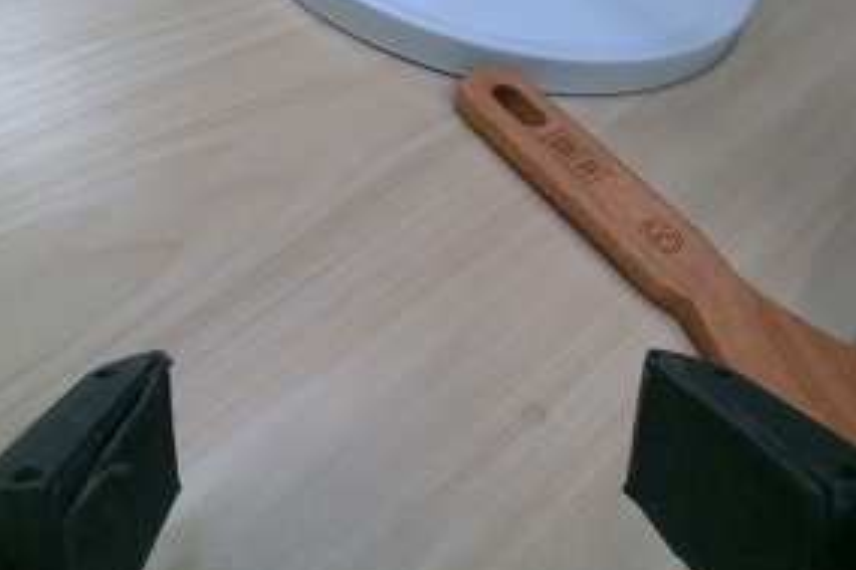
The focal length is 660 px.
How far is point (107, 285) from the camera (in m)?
0.152
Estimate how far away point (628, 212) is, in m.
0.178
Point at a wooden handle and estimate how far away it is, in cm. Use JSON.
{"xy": [622, 215], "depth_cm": 17.6}
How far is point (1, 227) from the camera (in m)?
0.156
